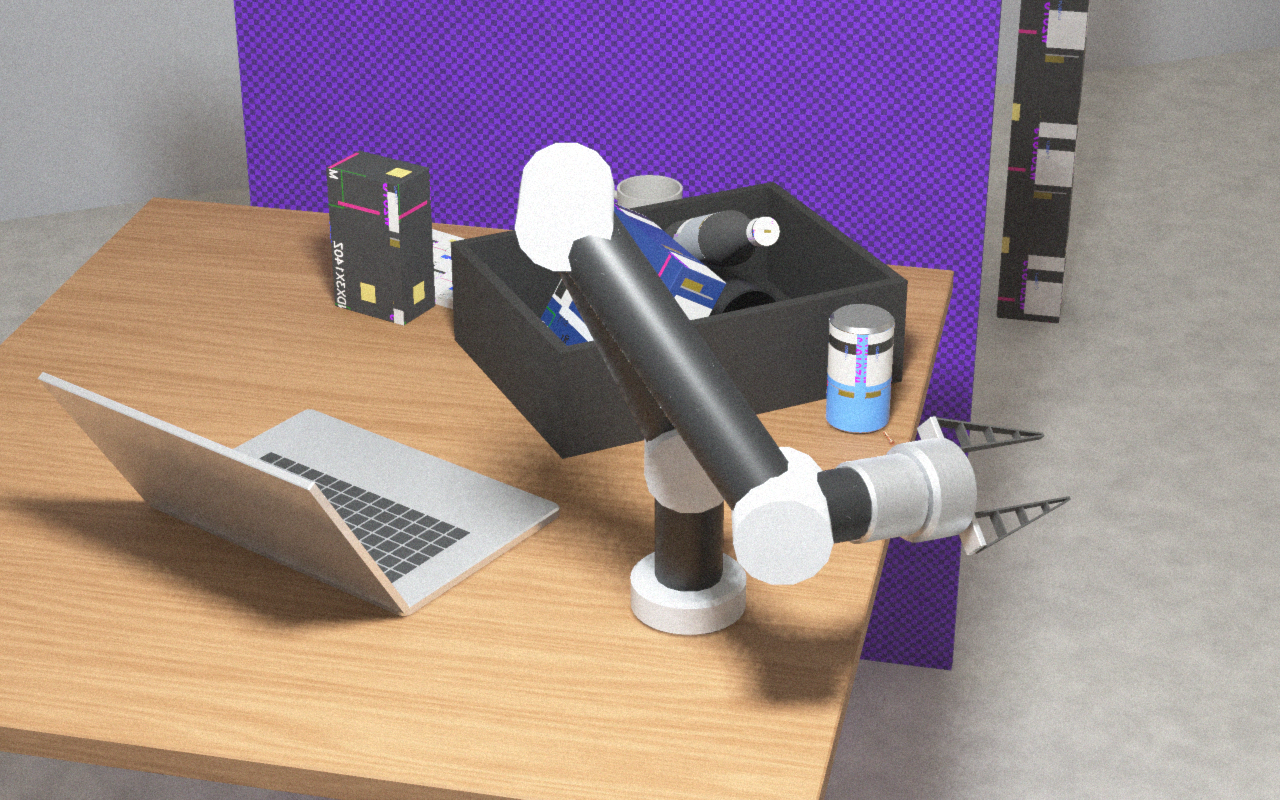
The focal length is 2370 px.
### How much more distant than the laptop located at (292, 521) is the box located at (381, 237)? Answer in a sentence.
The camera's distance to the box located at (381, 237) is greater than its distance to the laptop located at (292, 521) by 1.8 ft.

### Determine whether point (430, 302) is positioned at a distance of less than 6 ft from the camera.
No

### As seen in the photo, which lies farther from the camera: point (411, 306) or point (726, 526)? Answer in a sentence.
Between point (411, 306) and point (726, 526), the more distant from the lens is point (411, 306).

